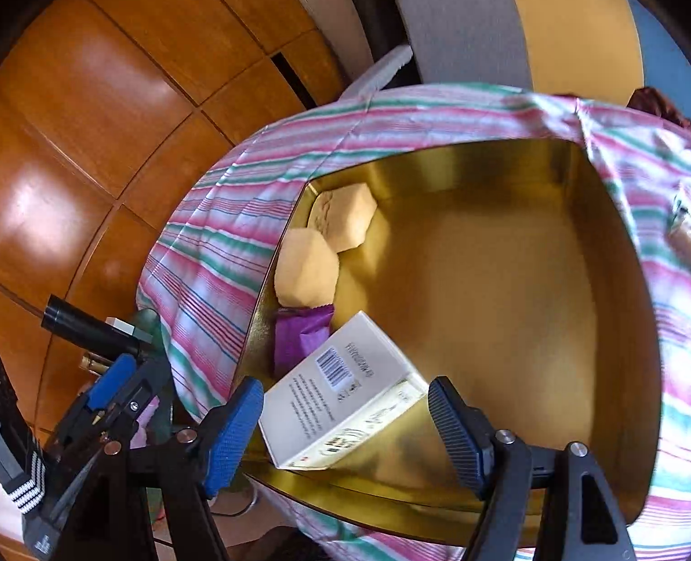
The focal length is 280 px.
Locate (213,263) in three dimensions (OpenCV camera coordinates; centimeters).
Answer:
(-20.2, -2.9, 39.2)

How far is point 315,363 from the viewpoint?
0.160 meters

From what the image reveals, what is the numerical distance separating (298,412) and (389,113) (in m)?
0.436

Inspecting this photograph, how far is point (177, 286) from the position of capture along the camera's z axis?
1.410 feet

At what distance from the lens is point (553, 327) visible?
0.154 m

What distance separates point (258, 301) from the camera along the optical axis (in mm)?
221

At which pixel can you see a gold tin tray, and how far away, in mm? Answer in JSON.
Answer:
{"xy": [442, 154], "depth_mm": 226}

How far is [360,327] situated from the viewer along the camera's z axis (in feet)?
0.519

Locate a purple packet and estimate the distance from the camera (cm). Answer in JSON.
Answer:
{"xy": [299, 338], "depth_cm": 20.3}

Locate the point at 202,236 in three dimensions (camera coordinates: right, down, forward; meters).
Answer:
(-0.255, -0.084, 0.449)

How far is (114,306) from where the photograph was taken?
61.0 centimetres

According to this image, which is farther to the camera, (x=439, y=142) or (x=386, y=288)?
(x=439, y=142)

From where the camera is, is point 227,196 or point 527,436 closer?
point 527,436

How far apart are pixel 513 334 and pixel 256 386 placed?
6.58 inches

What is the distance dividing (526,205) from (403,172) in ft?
0.400

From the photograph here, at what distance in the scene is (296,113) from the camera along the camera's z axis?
1.000 m

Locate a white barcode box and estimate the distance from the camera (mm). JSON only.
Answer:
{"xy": [342, 390], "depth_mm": 142}

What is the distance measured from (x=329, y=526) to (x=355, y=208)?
0.273m

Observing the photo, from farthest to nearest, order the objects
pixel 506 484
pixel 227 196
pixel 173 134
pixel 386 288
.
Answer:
pixel 173 134 → pixel 227 196 → pixel 386 288 → pixel 506 484

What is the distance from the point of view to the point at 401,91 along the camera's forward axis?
38.8 cm
